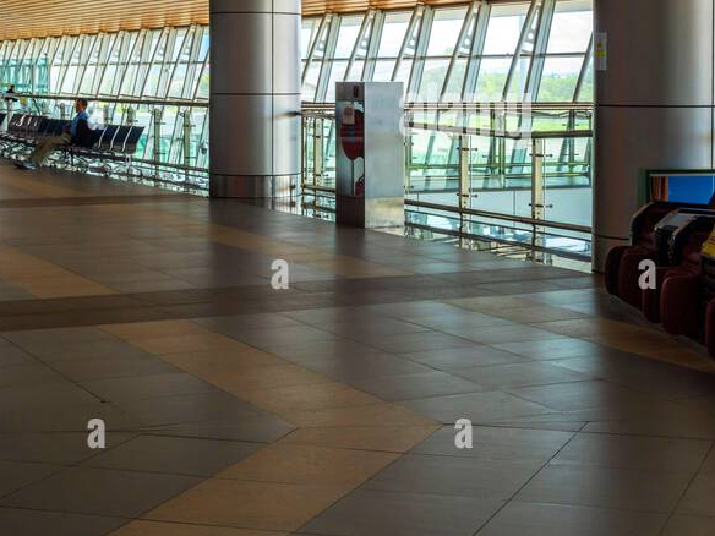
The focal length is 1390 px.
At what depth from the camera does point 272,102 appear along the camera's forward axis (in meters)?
15.3

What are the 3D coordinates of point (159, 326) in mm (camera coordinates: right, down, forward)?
(-1072, 312, 7742)

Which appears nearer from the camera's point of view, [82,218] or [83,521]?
[83,521]

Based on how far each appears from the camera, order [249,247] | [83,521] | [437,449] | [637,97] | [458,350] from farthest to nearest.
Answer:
[249,247] > [637,97] > [458,350] > [437,449] > [83,521]

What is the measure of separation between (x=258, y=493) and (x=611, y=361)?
259 centimetres

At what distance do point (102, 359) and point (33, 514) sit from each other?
2.46 m

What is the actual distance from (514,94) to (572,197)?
52.7 ft

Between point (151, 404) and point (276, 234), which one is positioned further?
point (276, 234)

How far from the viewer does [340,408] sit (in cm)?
580

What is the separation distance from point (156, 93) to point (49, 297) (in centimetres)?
3349

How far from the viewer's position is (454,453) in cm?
507

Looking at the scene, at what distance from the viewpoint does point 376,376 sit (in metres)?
6.40

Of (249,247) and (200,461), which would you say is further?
(249,247)

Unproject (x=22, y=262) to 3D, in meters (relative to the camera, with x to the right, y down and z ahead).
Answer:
(-2.43, -0.05, 10.40)

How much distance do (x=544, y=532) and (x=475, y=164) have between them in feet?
27.5

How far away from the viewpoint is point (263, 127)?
1529cm

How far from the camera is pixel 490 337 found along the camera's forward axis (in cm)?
733

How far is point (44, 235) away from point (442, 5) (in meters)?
18.8

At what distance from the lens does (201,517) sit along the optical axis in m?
4.38

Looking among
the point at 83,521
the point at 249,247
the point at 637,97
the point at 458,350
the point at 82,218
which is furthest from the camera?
the point at 82,218

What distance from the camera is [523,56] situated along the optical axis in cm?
2703

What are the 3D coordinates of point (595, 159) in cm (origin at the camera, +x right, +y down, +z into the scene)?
(160, -73, 926)

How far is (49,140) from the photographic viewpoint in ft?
70.6
